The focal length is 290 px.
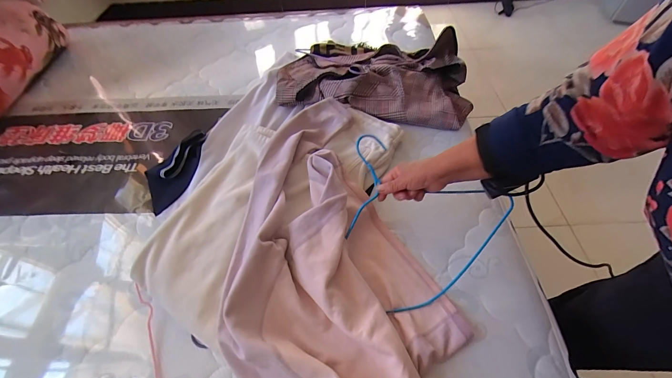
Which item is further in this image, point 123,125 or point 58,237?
point 123,125

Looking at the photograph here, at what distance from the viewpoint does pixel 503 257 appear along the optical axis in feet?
1.697

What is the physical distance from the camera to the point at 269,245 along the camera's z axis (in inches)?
18.19

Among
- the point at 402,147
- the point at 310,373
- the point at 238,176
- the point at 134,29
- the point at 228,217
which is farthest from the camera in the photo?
the point at 134,29

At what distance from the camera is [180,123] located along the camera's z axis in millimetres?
747

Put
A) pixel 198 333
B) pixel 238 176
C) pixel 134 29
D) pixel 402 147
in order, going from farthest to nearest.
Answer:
pixel 134 29 → pixel 402 147 → pixel 238 176 → pixel 198 333

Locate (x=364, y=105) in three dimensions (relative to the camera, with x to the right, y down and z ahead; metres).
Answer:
(0.070, -0.202, 0.699)

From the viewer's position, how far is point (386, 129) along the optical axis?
2.134 feet

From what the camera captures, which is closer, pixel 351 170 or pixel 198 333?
pixel 198 333

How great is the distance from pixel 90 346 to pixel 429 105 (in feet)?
2.668

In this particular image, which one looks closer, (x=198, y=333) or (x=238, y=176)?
(x=198, y=333)

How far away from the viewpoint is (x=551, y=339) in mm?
446

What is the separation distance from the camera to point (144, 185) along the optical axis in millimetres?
630

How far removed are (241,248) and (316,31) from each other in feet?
2.693

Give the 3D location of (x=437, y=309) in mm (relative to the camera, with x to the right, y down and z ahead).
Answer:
(163, 195, 466)

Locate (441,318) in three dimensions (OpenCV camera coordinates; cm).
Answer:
(16.6, 20.5, 45.7)

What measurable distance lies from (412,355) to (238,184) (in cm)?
42.5

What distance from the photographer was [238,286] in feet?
1.423

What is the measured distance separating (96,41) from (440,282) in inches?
48.66

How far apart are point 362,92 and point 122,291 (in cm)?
63.4

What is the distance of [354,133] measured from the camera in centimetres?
65.4

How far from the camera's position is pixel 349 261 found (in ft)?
1.573

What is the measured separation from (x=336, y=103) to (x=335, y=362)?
0.508m
